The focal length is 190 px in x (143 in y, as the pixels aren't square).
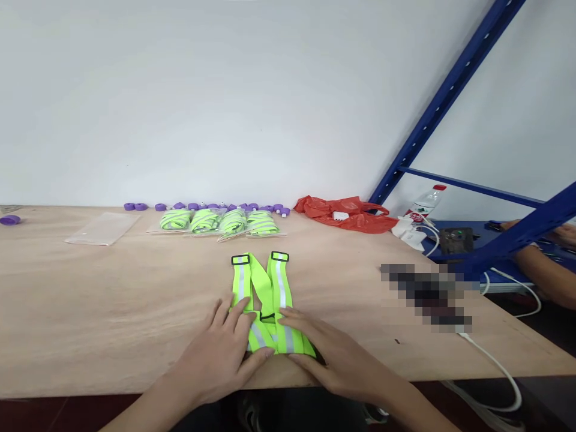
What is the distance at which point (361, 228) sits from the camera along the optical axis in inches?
28.44

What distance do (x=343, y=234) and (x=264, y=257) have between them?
0.313m

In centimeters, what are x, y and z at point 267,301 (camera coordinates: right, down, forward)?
(-4.2, 21.6, 35.8)

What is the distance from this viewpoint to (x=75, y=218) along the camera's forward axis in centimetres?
46.0

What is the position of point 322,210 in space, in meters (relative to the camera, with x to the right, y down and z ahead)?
(0.117, -0.026, 0.739)

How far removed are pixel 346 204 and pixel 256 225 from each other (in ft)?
1.373

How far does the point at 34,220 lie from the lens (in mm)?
411

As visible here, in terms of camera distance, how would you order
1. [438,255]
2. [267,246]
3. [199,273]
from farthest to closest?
[438,255], [267,246], [199,273]

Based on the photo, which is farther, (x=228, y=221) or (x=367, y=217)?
(x=367, y=217)

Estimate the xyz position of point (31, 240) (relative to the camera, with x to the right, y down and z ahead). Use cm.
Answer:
(-67.9, 8.8, 34.4)

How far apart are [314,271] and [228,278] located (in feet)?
0.674

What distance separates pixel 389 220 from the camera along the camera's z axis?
77.3cm

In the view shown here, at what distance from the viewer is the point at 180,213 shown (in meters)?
0.545

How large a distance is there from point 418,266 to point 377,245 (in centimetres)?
10.8

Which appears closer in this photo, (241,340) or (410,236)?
(241,340)

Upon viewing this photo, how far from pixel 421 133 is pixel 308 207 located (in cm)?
44.3

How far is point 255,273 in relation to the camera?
1.351 ft

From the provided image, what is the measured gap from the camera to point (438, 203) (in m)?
0.872

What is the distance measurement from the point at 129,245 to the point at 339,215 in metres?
0.698

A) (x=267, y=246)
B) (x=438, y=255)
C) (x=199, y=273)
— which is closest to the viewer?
(x=199, y=273)

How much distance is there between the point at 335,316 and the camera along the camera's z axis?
38.2 cm

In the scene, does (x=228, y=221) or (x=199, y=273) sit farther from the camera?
(x=228, y=221)

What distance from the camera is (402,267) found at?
51.3 centimetres
